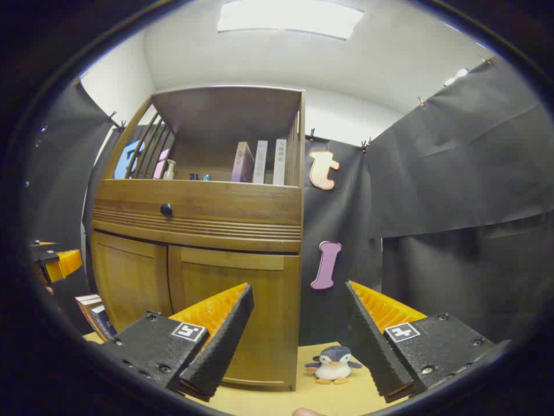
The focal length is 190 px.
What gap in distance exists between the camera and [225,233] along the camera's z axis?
382 mm

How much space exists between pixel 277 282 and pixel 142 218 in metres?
0.356

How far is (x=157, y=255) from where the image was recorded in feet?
1.128

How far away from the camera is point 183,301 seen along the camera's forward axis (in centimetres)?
32.9

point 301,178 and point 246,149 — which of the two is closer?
point 301,178

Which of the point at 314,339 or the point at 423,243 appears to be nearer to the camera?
the point at 423,243

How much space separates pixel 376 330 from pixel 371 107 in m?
2.347

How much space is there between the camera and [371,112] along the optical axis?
1618 mm

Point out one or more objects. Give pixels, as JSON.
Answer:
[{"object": "toy penguin", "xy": [333, 364]}, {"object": "tabletop", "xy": [332, 396]}]

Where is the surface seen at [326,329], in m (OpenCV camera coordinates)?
(0.341, 1.042, 1.075)

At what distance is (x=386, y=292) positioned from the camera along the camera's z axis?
96.5cm

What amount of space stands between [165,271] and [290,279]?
28.3cm

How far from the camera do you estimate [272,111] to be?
0.642 metres

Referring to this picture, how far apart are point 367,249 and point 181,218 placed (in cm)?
124.6

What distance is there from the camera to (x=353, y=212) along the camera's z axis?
1.245m

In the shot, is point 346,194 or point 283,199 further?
point 346,194

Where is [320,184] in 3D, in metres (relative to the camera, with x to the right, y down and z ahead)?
(0.298, -0.189, 1.238)

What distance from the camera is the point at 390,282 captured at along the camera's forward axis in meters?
0.959
